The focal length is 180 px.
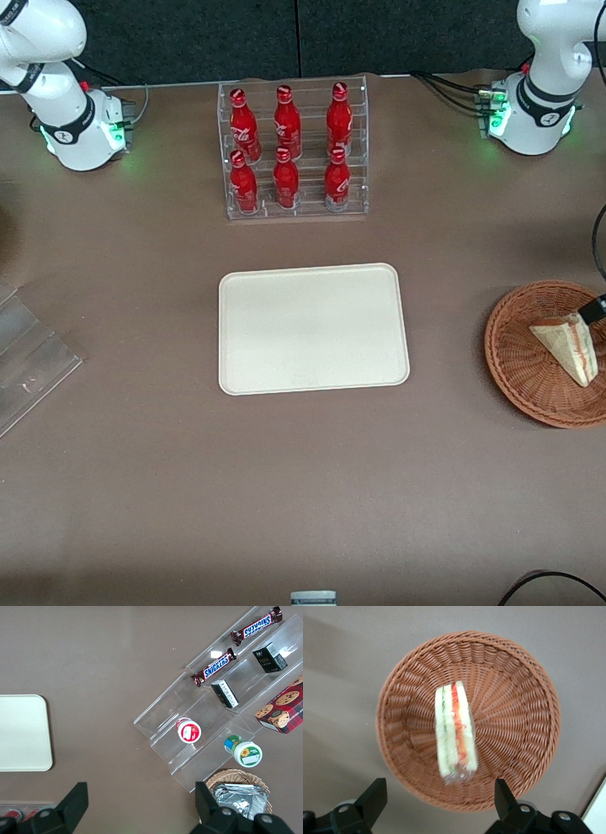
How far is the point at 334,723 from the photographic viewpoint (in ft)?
1.169

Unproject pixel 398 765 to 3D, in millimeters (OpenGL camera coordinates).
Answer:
(-100, -74, -318)

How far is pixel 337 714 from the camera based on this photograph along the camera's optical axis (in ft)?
1.157

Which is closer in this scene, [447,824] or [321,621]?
[321,621]

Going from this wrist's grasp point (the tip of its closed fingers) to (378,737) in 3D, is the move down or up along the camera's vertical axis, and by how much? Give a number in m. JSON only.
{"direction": "up", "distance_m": 0.028}

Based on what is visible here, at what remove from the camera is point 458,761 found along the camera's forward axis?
8.99 inches

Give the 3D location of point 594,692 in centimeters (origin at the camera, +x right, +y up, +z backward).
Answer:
(24.8, 5.4, -32.5)

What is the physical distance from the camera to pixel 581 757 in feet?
1.143

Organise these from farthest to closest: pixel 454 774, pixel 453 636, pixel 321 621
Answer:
pixel 321 621 > pixel 453 636 > pixel 454 774

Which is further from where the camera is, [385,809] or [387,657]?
[385,809]

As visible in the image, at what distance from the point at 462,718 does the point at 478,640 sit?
0.115 m

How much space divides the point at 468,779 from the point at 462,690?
0.429 ft

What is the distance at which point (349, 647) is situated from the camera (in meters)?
0.328

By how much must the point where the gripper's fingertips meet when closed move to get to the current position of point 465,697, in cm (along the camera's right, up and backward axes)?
(2.7, 9.0, -11.4)

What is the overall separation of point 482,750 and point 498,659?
161 mm

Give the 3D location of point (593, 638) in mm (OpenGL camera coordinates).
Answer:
(232, 141, -308)

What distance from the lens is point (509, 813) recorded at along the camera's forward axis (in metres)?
0.104

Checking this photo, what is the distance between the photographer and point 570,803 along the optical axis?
1.204ft

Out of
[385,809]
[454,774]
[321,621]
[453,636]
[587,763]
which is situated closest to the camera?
[454,774]

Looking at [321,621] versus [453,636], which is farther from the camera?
[321,621]

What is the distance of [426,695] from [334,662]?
180 mm

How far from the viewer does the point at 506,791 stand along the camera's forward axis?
0.408ft

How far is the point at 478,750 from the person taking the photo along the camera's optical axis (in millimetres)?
344

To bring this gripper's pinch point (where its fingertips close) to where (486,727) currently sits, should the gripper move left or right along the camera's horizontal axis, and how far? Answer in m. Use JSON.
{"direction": "right", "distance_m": 0.067}

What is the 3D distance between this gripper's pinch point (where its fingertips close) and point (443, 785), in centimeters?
18.8

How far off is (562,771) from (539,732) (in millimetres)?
115
